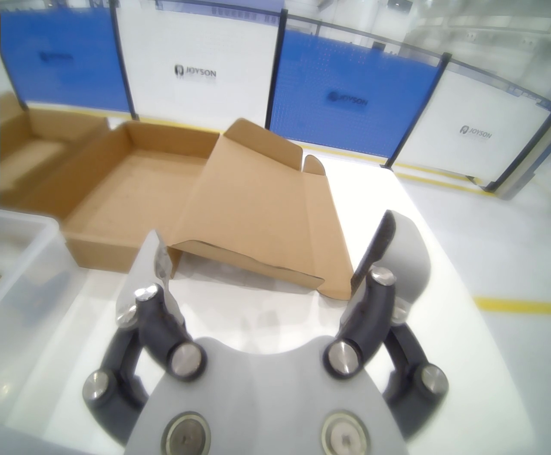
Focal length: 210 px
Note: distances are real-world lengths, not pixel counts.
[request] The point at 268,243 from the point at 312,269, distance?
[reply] 7.6 cm
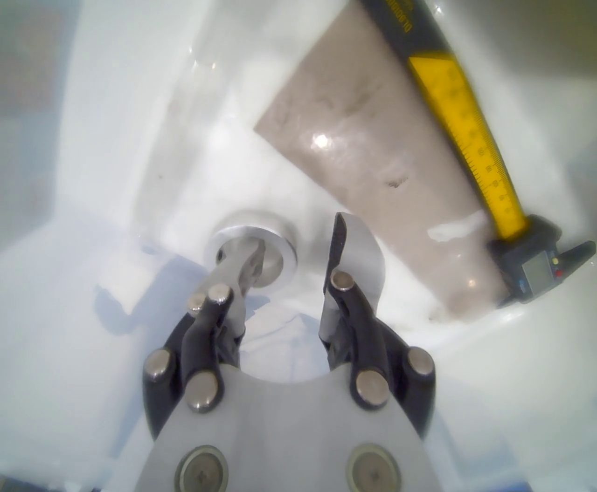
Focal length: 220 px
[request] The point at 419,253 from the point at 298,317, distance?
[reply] 9.3 cm
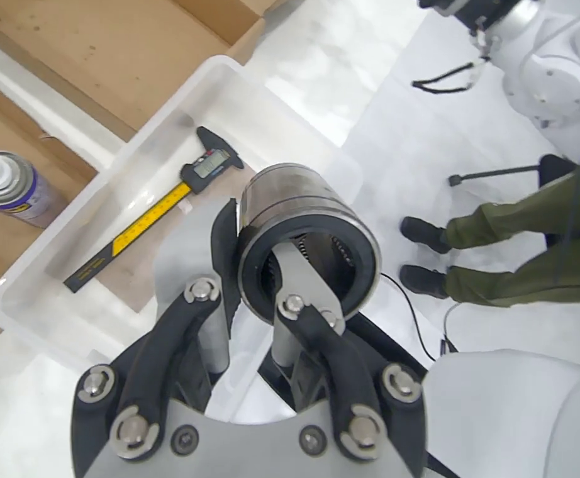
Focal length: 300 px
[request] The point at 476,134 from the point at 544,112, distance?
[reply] 163.3 cm
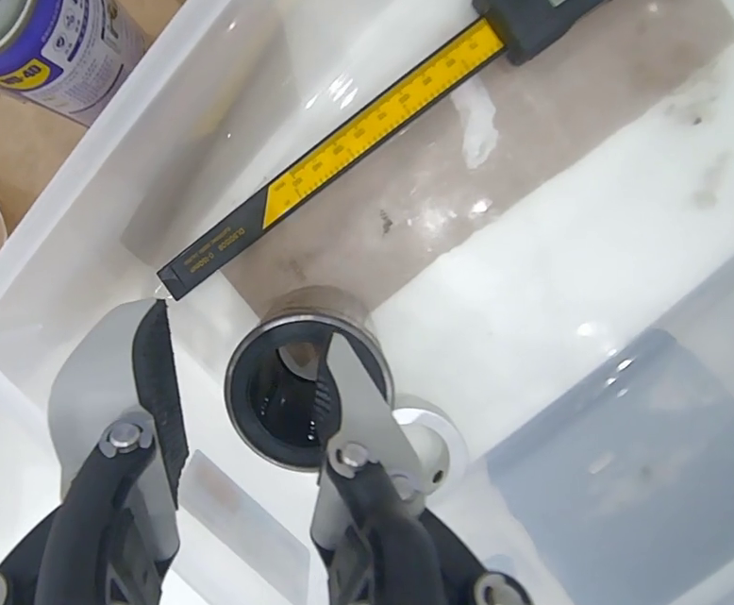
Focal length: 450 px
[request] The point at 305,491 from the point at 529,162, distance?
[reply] 17.2 cm
